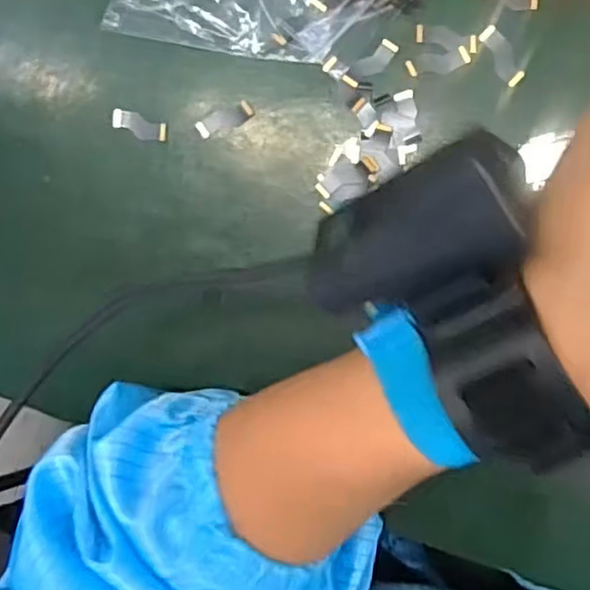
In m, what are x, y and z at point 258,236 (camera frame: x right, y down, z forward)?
(-0.016, -0.027, 0.315)

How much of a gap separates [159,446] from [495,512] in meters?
0.133

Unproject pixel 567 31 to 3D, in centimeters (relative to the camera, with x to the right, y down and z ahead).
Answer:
(11.5, -11.1, 26.9)

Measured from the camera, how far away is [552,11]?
0.270 metres

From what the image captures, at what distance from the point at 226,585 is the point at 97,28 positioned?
0.243 meters

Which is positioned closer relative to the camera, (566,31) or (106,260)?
(566,31)

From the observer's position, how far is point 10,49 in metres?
0.338

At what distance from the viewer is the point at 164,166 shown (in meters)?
0.321

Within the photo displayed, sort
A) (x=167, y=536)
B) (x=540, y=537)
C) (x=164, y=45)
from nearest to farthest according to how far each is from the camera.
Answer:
(x=167, y=536) < (x=540, y=537) < (x=164, y=45)

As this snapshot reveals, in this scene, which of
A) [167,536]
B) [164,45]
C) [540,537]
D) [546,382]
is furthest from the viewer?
[164,45]

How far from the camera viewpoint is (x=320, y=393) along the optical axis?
25.6cm

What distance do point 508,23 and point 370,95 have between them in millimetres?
67

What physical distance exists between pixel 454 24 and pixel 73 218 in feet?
0.651

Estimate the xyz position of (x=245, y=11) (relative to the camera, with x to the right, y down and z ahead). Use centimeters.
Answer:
(-2.3, -12.9, 30.0)

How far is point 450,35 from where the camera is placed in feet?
0.928

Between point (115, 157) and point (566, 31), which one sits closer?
point (566, 31)

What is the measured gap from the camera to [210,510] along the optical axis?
0.838 feet

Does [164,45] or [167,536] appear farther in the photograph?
[164,45]

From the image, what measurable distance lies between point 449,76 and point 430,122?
0.072 ft

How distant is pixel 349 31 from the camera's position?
0.288m

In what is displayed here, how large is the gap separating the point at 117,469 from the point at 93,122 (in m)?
0.162

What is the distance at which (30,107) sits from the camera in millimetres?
336

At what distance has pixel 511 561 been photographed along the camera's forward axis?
28.2 cm
